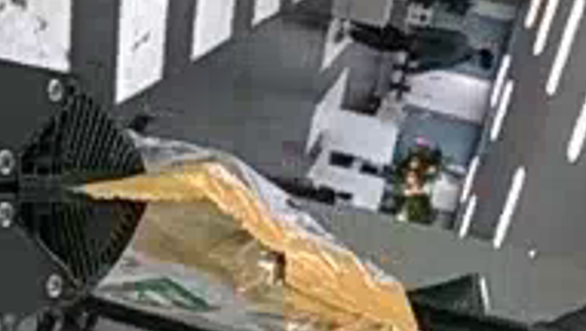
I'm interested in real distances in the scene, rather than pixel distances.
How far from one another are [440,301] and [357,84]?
350.17 inches

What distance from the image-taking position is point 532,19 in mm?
11863

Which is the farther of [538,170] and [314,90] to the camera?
[538,170]

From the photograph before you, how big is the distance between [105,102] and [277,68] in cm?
263.1

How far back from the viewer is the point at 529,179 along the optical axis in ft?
26.50

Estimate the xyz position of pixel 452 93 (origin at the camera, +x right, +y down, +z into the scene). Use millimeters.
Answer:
(3652, -1640, 15024)

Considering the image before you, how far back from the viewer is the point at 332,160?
8.25m

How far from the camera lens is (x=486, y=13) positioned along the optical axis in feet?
47.99

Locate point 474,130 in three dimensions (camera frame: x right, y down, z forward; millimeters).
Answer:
(4170, -806, 15072)

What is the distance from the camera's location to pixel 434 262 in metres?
2.91

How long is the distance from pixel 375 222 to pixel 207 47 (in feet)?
4.10

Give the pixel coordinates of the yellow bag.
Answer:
(262, 249)

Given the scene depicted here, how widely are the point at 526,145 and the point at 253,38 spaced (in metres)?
5.88

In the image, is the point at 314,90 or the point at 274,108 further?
the point at 314,90

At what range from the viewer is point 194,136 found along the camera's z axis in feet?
12.05

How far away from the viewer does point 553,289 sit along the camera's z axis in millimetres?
2835

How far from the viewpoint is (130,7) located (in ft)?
8.43

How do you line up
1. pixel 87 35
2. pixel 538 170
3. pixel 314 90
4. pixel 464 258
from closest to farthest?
pixel 87 35 → pixel 464 258 → pixel 314 90 → pixel 538 170
